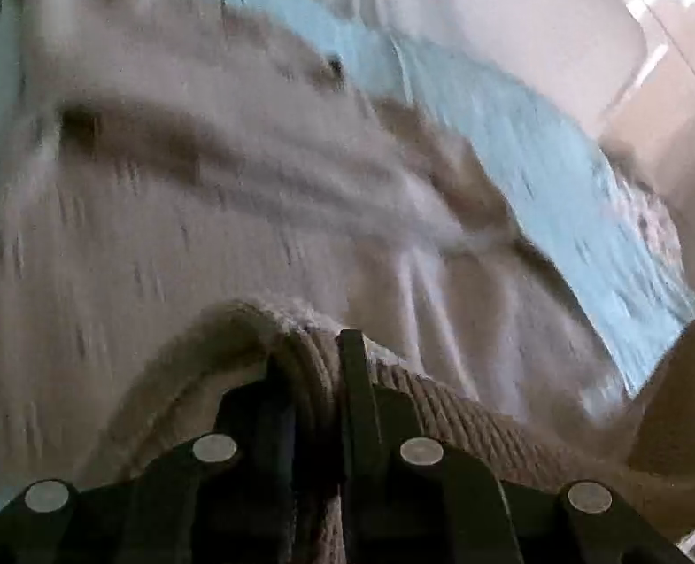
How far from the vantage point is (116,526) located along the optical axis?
0.069 m

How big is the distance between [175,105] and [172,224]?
4.12 inches

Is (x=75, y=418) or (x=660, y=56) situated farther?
(x=660, y=56)

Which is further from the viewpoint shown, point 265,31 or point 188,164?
point 265,31

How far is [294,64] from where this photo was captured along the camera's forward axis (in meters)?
0.470

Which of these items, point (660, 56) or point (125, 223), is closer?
point (125, 223)

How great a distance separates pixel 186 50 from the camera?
37.2 cm

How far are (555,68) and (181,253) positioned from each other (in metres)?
0.906

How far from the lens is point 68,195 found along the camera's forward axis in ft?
0.761

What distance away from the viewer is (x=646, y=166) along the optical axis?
1628 millimetres

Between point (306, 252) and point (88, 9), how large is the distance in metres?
0.239

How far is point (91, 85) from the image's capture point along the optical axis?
0.282 m

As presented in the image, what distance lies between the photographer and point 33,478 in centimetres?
16.0

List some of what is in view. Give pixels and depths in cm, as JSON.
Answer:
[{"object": "beige knitted garment", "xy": [188, 175], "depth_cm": 29.2}]

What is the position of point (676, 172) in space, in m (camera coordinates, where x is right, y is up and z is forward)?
(1.230, 0.362, 1.737)

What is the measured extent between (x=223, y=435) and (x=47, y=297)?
15.9 centimetres

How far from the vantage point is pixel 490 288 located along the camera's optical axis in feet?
1.380

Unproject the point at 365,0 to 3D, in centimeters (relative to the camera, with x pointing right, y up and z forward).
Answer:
(2.8, 37.9, 67.2)
